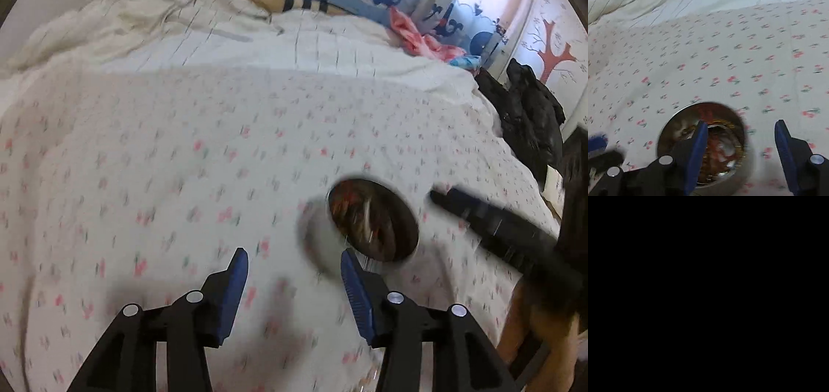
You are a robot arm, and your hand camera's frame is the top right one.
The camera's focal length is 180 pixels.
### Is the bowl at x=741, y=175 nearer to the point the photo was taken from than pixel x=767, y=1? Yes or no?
Yes.

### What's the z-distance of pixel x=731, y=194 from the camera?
16.8 cm.

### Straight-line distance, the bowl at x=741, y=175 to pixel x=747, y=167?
1.0 cm.

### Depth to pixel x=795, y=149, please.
8.5 cm.

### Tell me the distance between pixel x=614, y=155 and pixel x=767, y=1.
46.8 cm.

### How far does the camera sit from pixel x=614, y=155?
14.8 cm.

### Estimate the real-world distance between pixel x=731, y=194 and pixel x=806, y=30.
28.5 cm.

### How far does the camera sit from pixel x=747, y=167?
16.2 cm.

